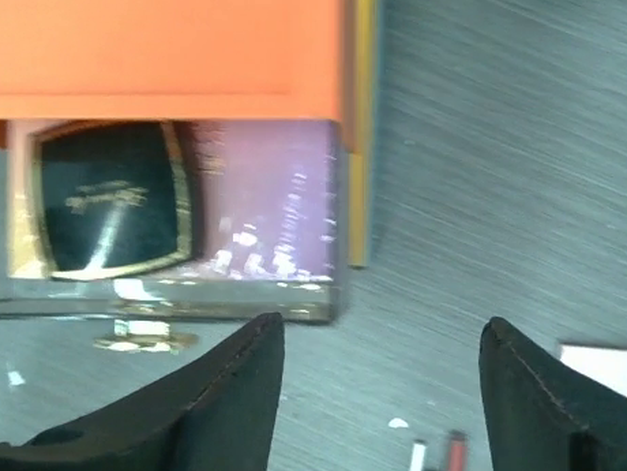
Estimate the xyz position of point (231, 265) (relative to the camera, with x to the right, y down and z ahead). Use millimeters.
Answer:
(-33, 12, 248)

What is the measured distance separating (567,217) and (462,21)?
0.158m

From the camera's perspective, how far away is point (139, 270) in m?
0.248

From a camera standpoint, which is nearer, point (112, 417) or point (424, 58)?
point (112, 417)

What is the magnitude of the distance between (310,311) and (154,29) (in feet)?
0.394

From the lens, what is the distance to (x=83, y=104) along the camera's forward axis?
0.215 m

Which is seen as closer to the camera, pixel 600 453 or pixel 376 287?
pixel 600 453

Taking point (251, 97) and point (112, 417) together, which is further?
point (251, 97)

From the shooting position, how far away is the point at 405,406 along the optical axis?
0.405 m

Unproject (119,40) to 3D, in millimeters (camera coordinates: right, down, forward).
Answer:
(-66, -68, 217)

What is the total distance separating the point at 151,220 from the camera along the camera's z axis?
24.7 centimetres

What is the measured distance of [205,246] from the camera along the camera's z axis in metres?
0.251

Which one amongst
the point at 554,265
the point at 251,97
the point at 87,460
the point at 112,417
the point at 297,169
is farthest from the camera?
the point at 554,265

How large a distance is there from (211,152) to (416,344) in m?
0.221

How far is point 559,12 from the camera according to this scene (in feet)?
1.317

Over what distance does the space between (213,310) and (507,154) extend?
251mm

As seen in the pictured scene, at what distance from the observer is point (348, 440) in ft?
1.347

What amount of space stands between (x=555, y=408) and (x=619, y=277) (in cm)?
35.1

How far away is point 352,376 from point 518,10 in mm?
284

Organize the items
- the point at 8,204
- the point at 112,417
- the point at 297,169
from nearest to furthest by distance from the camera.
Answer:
the point at 112,417
the point at 297,169
the point at 8,204

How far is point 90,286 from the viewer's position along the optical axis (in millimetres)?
254

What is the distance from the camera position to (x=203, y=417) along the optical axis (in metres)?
0.089

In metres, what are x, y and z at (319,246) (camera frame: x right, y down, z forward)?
(0.003, 0.004, 0.239)
